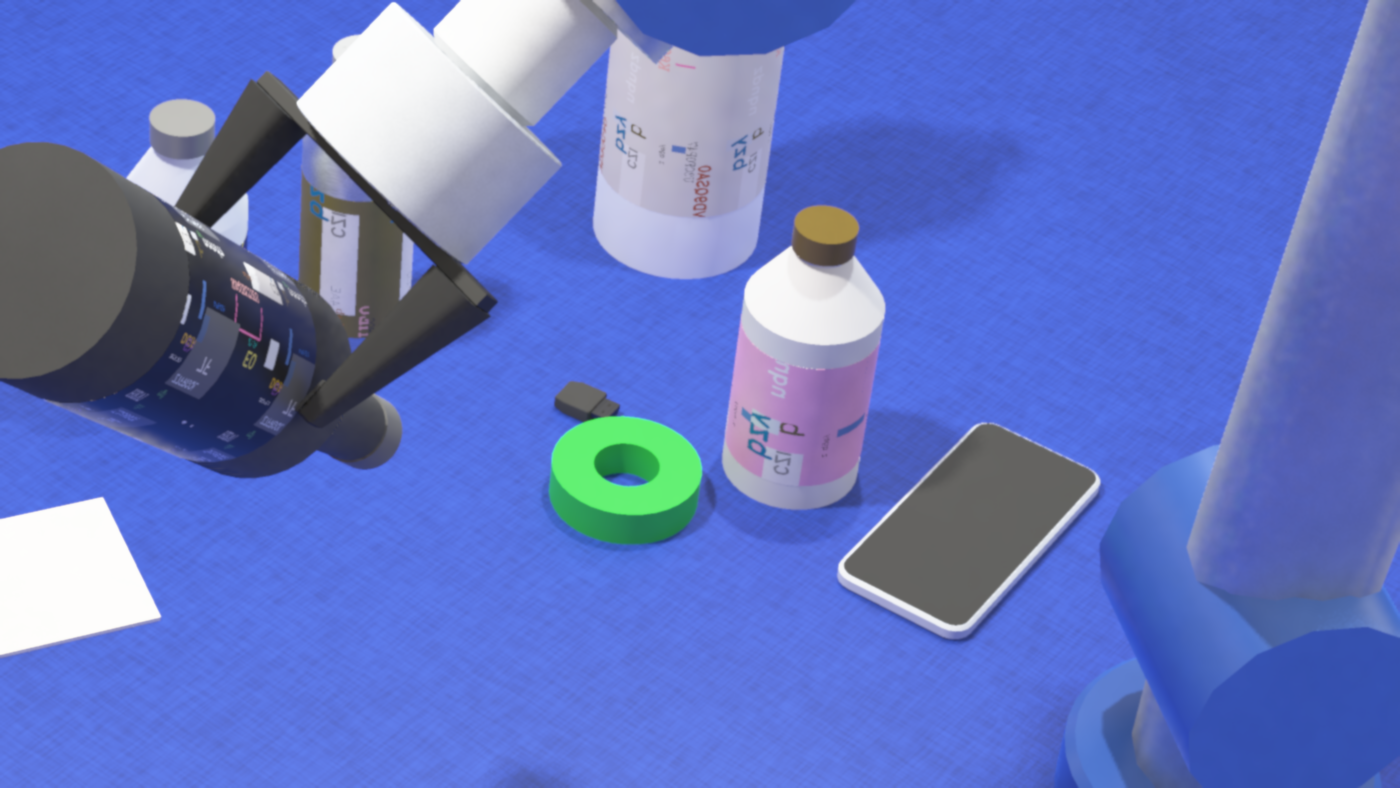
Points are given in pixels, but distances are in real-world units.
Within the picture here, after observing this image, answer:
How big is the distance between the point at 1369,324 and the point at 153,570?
58.0cm

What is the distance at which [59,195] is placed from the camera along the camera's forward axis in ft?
3.392

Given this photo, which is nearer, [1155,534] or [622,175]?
[1155,534]

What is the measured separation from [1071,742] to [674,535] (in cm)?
23.3

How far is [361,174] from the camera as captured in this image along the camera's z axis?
1131 millimetres

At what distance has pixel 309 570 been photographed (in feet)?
5.017

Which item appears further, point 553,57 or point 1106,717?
point 1106,717

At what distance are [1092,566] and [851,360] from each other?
0.520 feet

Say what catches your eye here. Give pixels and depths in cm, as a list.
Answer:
- bottle [804, 368]: 154.2 cm
- plug [585, 402]: 163.1 cm

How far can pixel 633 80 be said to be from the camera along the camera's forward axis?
166.9 centimetres

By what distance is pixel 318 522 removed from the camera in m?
1.555

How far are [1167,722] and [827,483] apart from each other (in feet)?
0.886

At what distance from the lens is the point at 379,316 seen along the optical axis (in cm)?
163.7

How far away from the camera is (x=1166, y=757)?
141.2 centimetres

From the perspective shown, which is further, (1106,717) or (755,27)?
(1106,717)

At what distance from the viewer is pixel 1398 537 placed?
1337 mm

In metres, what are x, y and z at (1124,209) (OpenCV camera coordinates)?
(0.233, -0.101, 1.820)

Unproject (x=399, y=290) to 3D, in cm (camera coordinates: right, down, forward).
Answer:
(-14.9, -5.1, 163.7)
